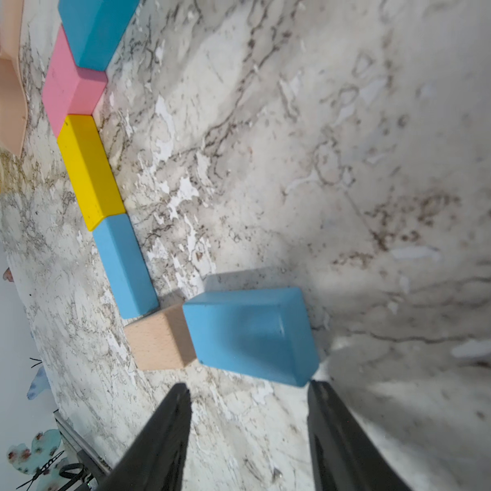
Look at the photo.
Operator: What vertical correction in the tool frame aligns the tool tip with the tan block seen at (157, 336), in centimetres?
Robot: It's 2.1 centimetres down in the gripper's frame.
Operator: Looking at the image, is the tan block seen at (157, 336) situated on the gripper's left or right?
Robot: Left, judging by the image.
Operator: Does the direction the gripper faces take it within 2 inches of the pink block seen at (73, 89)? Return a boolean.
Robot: false
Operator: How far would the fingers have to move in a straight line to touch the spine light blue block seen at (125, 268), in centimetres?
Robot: My estimate: 10.3 centimetres.
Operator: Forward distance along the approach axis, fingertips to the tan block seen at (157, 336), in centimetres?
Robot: About 5.0 centimetres.
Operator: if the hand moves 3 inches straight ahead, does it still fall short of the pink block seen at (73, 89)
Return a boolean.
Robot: true
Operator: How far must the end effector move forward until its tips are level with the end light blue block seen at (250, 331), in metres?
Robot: It's 0.013 metres.
